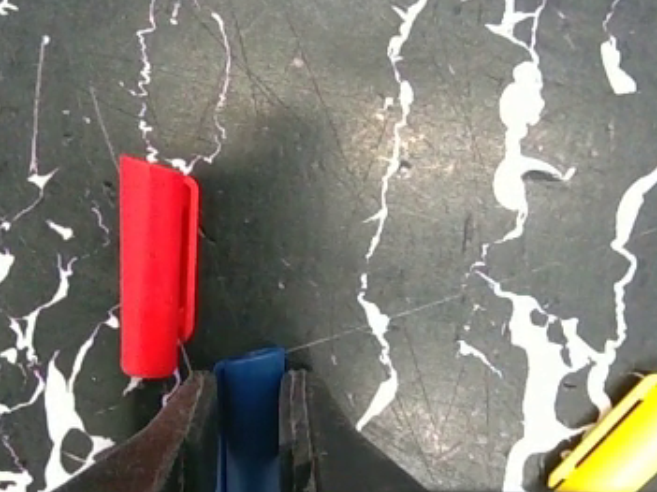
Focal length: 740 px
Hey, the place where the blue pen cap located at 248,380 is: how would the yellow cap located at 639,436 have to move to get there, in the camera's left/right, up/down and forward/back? 3.1 inches to the left, 0.5 inches up and 0.1 inches back
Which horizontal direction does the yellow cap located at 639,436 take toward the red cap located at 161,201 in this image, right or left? left
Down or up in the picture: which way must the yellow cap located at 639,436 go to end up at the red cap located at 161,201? up
